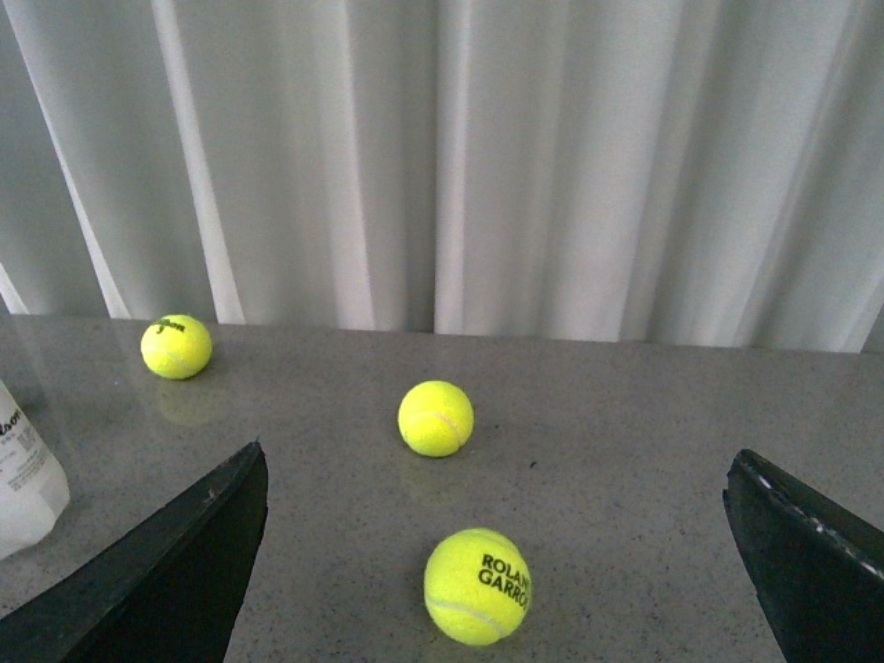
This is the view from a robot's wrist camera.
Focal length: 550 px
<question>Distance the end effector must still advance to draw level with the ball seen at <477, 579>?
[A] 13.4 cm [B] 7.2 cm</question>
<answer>[A]</answer>
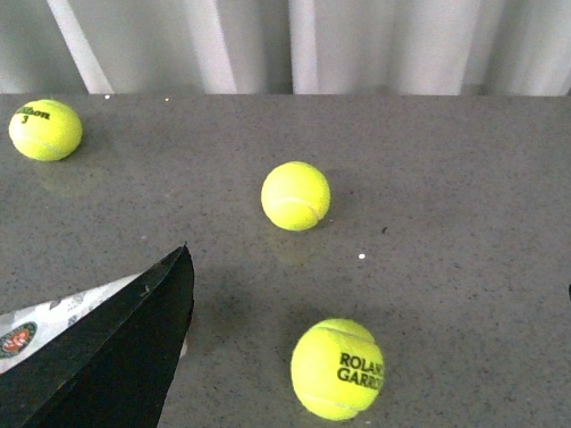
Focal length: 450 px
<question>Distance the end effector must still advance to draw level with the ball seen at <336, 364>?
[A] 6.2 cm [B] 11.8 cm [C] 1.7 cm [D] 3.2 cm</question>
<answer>[B]</answer>
